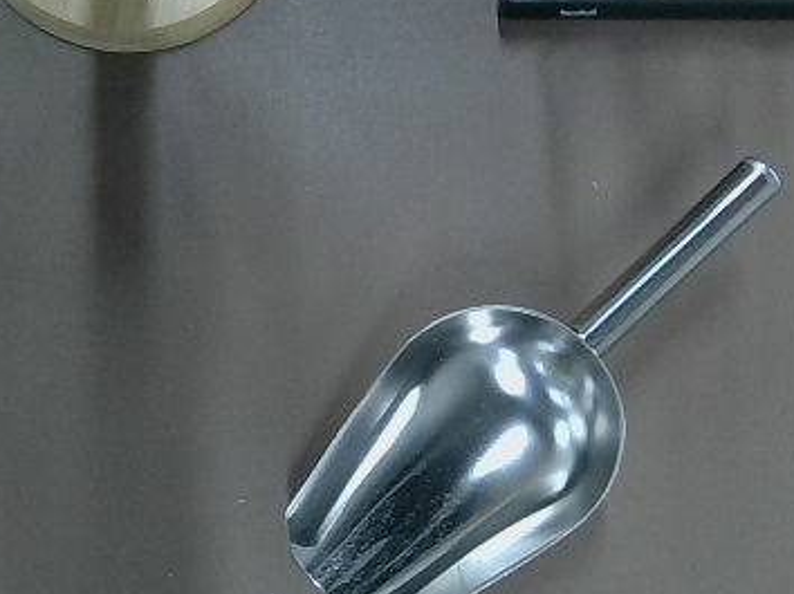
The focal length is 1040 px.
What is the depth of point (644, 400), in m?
0.442
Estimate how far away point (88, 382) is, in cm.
44.4
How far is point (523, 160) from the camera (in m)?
0.447
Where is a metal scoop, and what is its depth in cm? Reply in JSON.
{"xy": [481, 449], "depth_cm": 41.7}
